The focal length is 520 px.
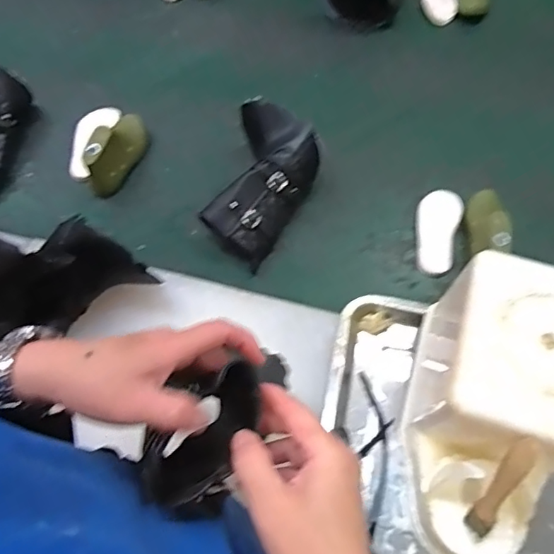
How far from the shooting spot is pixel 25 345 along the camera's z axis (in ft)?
1.05

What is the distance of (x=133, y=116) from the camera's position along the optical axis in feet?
2.62

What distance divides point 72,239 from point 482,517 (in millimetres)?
488

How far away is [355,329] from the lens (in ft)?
2.00

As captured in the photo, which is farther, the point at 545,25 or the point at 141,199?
the point at 545,25

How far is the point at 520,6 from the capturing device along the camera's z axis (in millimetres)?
966

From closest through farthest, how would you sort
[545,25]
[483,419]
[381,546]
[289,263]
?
[483,419] < [381,546] < [289,263] < [545,25]

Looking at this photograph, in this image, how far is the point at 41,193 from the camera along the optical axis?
0.76 m

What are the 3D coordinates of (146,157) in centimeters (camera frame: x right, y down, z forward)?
(-19.8, -18.2, 79.4)

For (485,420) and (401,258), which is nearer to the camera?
(485,420)

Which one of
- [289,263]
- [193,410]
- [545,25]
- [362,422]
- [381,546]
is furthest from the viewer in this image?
[545,25]

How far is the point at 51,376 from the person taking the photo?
0.30m

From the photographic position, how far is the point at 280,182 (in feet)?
2.33

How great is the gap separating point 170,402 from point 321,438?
0.09m

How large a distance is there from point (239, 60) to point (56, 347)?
712mm

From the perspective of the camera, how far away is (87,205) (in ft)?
2.46

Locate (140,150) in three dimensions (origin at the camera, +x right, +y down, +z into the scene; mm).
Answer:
(-204, -189, 785)

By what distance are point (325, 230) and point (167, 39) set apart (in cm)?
47.3

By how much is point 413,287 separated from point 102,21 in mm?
728

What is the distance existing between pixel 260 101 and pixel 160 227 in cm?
22.7

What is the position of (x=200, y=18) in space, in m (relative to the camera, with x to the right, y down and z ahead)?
(-0.142, -0.477, 0.968)

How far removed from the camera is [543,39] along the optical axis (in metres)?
0.94

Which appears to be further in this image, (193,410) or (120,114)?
(120,114)
